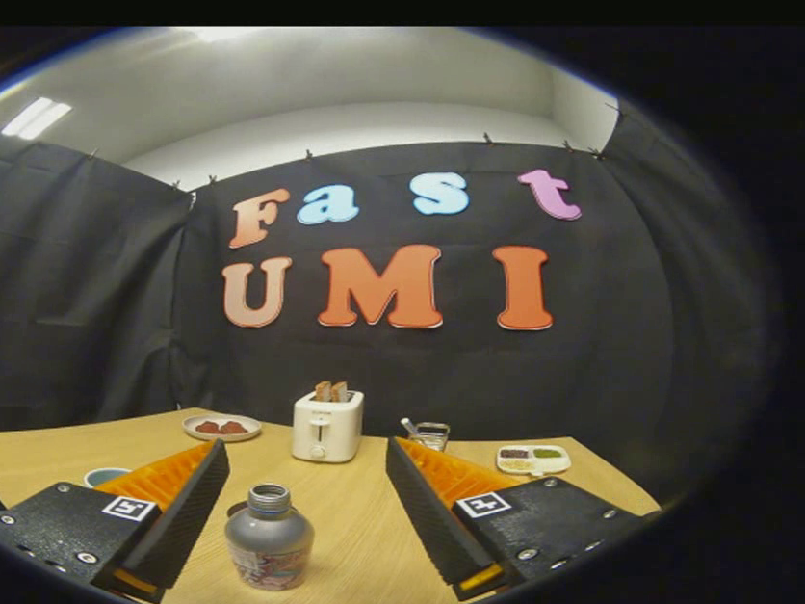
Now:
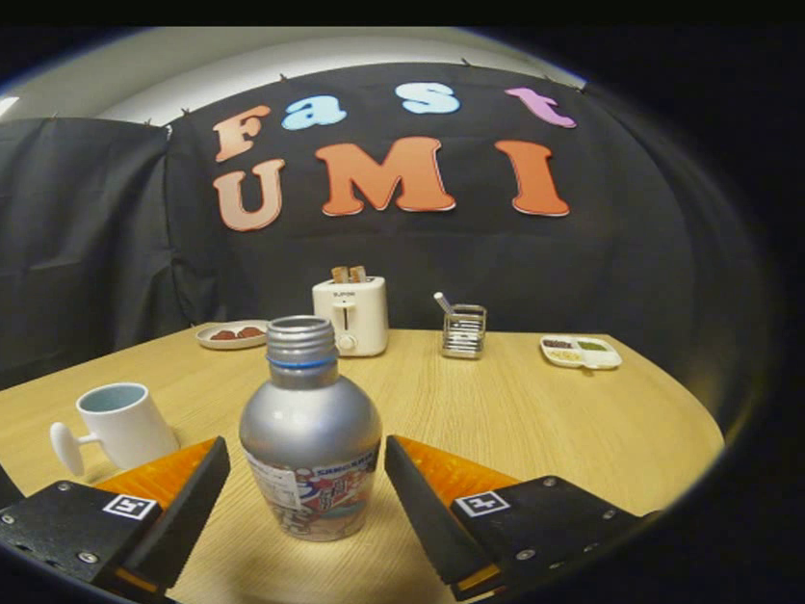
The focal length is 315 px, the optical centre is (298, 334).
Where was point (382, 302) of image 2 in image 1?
[355, 421]
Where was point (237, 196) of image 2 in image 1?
[242, 289]
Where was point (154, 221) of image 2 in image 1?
[161, 299]
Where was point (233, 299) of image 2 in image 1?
[221, 387]
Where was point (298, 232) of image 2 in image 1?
[292, 336]
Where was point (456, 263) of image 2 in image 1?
[433, 379]
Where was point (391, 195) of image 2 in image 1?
[384, 309]
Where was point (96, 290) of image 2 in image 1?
[95, 355]
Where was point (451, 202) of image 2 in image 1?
[438, 320]
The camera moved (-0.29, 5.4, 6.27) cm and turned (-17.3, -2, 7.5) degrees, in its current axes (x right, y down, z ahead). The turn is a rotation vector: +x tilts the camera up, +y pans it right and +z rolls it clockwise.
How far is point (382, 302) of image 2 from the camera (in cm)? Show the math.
Match in image 1: (355, 421)
Lens distortion: too large to triangulate
Depth ≈ 55.2 cm
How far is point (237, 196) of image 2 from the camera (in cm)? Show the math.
Match in image 1: (242, 289)
Lens distortion: too large to triangulate
Depth ≈ 92.6 cm
